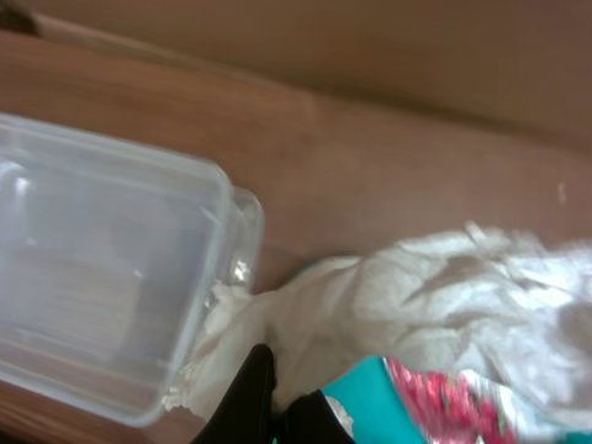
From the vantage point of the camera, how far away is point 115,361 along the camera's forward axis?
36.3cm

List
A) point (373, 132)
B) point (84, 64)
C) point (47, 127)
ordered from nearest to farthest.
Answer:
point (47, 127), point (373, 132), point (84, 64)

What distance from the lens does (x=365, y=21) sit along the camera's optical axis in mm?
285

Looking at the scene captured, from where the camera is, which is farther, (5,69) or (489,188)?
(5,69)

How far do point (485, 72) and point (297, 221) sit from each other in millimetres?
195

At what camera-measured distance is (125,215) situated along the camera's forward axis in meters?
0.394

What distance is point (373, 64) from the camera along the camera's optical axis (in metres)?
0.333

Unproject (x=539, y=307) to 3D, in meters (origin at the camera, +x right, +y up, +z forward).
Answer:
(0.202, -0.071, 0.339)

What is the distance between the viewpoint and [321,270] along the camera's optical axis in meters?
0.370

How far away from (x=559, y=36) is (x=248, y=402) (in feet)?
0.950

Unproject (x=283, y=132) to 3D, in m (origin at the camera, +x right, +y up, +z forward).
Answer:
(-0.014, 0.090, 0.406)

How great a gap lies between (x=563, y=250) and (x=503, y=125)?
4.79 inches

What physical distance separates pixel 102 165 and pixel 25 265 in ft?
0.426

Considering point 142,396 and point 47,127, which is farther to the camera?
point 142,396

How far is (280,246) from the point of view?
379 mm

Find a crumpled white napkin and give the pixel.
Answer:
(437, 307)

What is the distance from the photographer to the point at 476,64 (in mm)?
296

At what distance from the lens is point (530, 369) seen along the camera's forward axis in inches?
12.50
